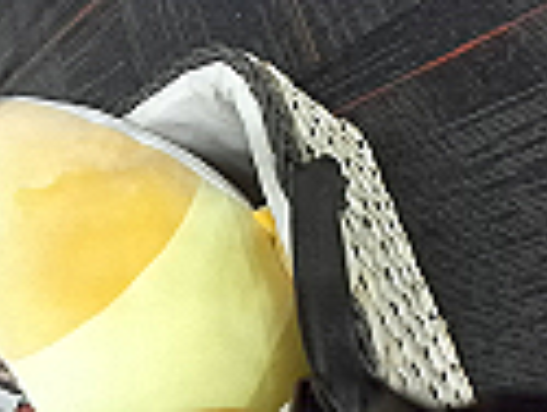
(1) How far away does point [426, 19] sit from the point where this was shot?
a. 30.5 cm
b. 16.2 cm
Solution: a.
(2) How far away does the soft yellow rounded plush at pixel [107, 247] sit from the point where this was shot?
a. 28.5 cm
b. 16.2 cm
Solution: b.
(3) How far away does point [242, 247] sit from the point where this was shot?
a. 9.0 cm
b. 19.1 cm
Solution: b.
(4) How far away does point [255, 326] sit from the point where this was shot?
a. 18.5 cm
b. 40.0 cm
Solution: a.
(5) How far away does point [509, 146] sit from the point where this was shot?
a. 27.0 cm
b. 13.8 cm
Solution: a.
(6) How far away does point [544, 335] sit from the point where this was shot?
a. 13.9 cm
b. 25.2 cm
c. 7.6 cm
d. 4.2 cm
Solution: b.
